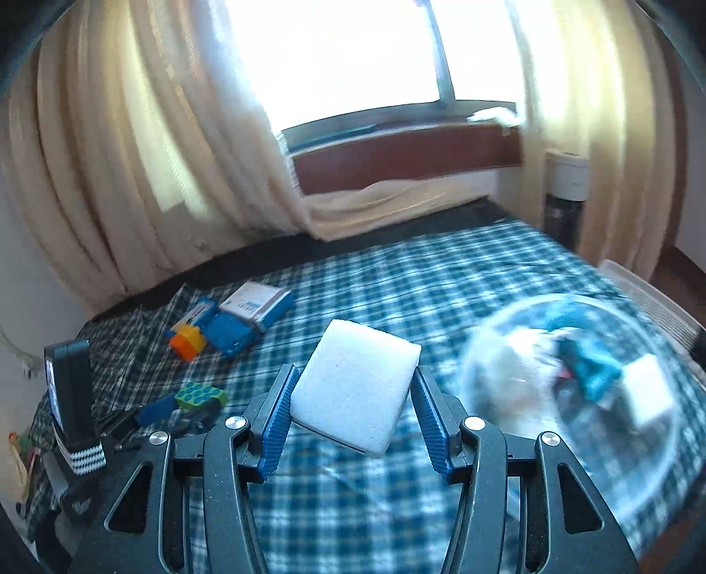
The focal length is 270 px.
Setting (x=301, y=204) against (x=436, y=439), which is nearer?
(x=436, y=439)

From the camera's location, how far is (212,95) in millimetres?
287

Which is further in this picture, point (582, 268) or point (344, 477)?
point (582, 268)

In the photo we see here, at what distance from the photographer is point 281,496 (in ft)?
0.556

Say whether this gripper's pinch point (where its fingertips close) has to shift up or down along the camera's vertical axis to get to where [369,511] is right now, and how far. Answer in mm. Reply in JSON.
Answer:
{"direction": "down", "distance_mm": 116}

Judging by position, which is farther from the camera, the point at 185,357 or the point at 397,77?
the point at 397,77

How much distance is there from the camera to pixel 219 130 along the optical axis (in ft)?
1.055

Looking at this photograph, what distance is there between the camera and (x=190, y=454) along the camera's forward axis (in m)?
0.061

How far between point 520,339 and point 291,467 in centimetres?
22.4

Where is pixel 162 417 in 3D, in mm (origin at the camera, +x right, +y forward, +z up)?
(-196, 208, -122)

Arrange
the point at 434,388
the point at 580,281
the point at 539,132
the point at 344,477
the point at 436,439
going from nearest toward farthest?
the point at 436,439, the point at 434,388, the point at 344,477, the point at 580,281, the point at 539,132

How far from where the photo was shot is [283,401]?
3.74 inches

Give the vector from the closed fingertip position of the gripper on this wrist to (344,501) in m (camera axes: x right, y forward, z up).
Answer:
(-0.008, 0.032, -0.114)

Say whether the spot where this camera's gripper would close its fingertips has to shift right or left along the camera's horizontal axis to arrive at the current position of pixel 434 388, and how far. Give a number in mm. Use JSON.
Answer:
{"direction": "right", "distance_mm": 30}

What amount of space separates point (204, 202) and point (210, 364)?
0.303 metres

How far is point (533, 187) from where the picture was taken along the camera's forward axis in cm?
47.0

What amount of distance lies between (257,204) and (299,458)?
0.379 m

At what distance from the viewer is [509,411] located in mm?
142

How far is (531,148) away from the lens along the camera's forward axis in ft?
1.388

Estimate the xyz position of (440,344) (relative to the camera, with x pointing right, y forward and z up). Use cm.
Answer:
(8.6, 25.9, -4.5)

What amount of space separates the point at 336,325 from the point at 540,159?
1.919 feet

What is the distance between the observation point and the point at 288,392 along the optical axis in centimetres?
10.2

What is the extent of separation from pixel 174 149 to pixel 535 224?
2.487ft

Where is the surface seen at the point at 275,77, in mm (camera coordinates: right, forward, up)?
(-192, 482, 542)

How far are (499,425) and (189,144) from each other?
526 millimetres

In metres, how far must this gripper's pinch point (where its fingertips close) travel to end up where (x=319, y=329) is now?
0.193

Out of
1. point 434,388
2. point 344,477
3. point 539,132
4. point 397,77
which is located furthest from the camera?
point 397,77
